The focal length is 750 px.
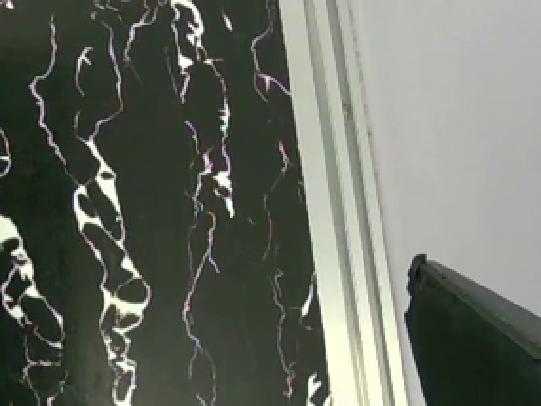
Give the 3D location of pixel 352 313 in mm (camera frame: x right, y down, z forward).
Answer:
(48, 67, 456)

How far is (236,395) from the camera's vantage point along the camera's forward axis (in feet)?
1.30

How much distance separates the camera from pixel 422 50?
48.4 cm

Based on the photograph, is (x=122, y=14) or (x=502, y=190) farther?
(x=502, y=190)

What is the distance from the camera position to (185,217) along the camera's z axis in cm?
40.2

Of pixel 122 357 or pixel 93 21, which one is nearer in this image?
pixel 122 357

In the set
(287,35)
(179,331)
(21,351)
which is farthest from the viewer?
(287,35)

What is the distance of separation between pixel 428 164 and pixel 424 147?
12 millimetres

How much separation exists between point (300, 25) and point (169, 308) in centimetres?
20.2

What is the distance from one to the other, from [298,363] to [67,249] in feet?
0.47

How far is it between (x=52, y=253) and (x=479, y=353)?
0.944ft

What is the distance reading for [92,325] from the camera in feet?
1.21

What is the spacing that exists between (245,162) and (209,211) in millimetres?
37

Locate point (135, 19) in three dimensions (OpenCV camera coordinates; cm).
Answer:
(-7.6, -10.3, 41.0)

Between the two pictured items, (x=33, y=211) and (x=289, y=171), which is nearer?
(x=33, y=211)

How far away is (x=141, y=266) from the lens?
0.39 m

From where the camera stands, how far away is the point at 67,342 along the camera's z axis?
36.1 cm

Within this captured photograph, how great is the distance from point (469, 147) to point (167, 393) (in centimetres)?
22.6

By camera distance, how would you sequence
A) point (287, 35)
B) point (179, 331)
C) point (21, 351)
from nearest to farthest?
1. point (21, 351)
2. point (179, 331)
3. point (287, 35)

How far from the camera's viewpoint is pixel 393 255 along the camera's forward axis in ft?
1.68

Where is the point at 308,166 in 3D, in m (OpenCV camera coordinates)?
(0.022, -0.023, 0.461)

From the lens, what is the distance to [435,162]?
47.9cm

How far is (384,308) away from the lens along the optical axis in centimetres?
48.0
